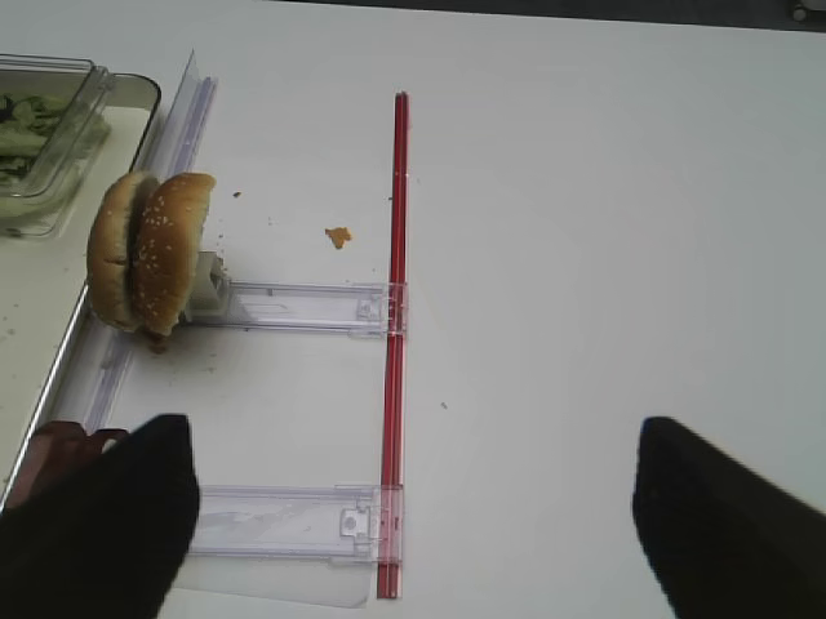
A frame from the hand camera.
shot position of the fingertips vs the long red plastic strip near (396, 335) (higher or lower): lower
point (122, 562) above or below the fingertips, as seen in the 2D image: below
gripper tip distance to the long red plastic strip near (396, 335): 28.0 cm
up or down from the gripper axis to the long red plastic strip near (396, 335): down
